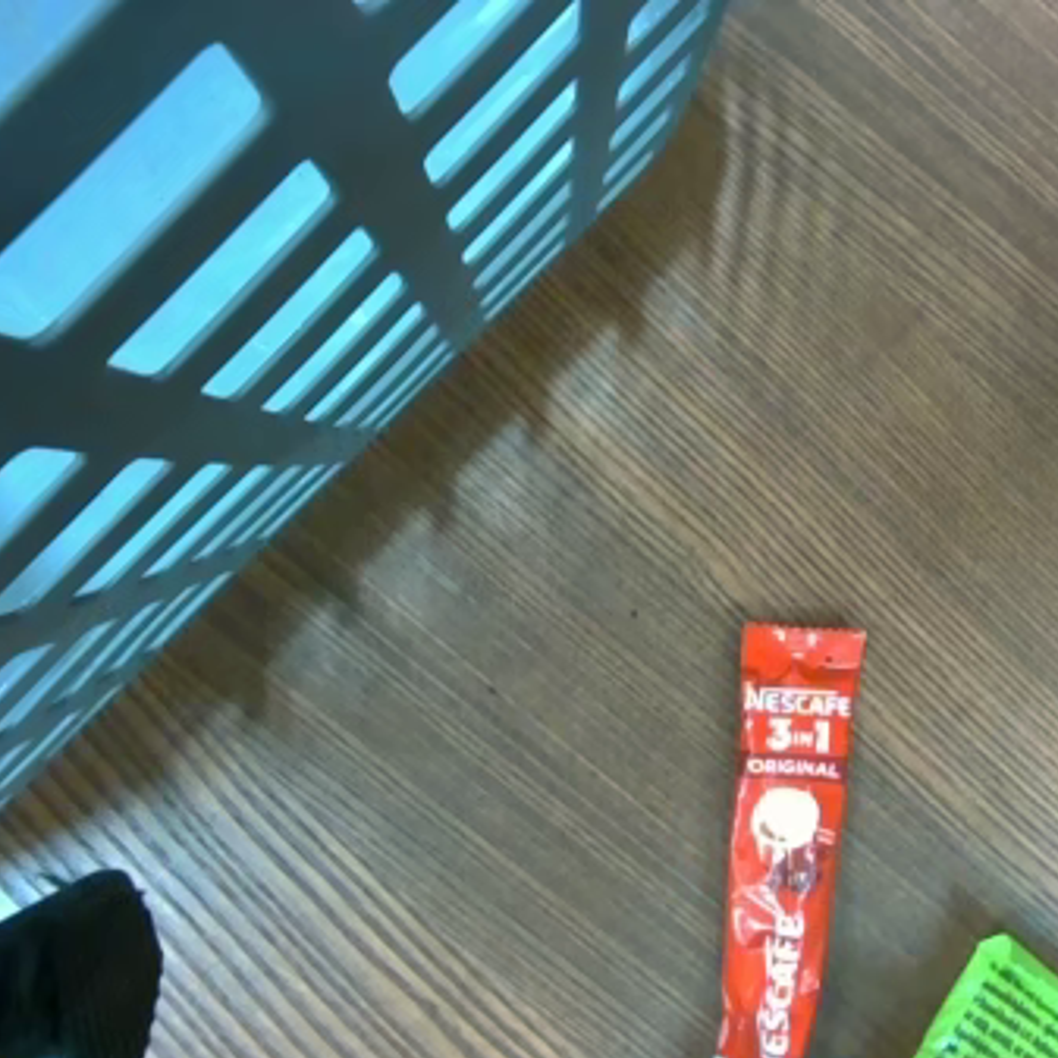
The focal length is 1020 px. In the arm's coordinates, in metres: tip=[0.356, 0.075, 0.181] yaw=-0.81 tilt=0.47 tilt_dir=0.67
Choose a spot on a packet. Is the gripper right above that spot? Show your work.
Packet: at (802, 660)
Where the gripper would land: (632, 691)
Error right in the picture ~ 0.047 m
Error up in the picture ~ 0.009 m
Picture right, in the arm's axes = (cos(yaw), sin(yaw)) = (cos(-0.81), sin(-0.81)) = (0.689, -0.724)
Picture up, in the arm's axes = (-sin(yaw), cos(yaw)) = (0.724, 0.689)
Move = error right * picture right + error up * picture up = 0.047 * (0.689, -0.724) + 0.009 * (0.724, 0.689) = (0.039, -0.028) m
New position = tip + move = (0.356, 0.075) + (0.039, -0.028) = (0.395, 0.047) m
Distance to move = sqrt(0.039**2 + (-0.028)**2) = 0.048 m
Lined up (within 0.02 m)? 0.048 >= 0.02, so no
